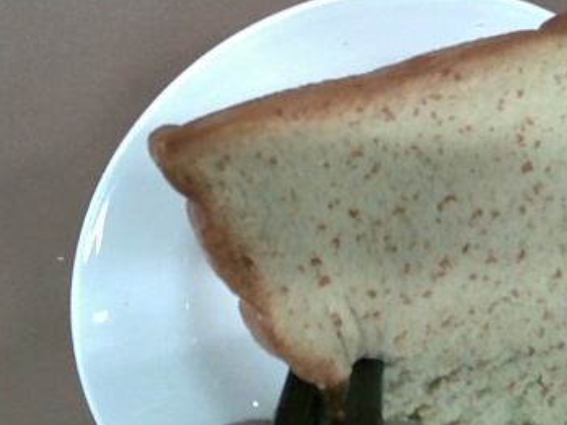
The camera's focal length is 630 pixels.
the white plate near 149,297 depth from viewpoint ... 0.219 m.
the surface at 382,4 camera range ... 0.191 m.
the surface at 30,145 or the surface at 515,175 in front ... The surface at 515,175.
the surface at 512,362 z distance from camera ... 0.158 m.
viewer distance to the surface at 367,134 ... 0.136 m.
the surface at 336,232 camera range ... 0.142 m.
